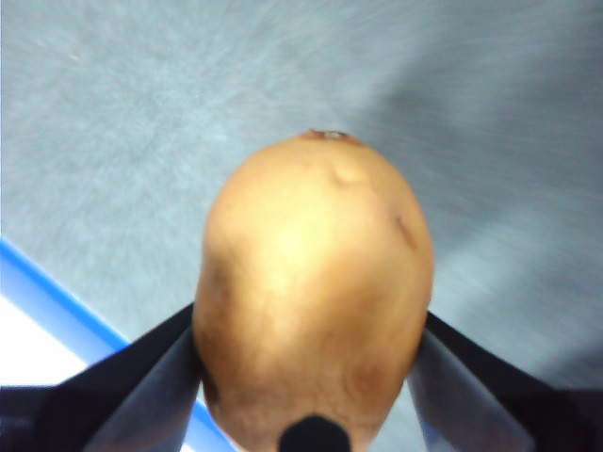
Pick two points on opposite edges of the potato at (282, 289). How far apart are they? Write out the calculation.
Physical size ≈ 5.1 cm
Opposite edges: (200, 278), (425, 310)
Size in the image = √((425 − 200)² + (310 − 278)²) = 227 px
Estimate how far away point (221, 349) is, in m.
0.088
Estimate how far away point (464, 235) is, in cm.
19.7
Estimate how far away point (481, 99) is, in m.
0.176
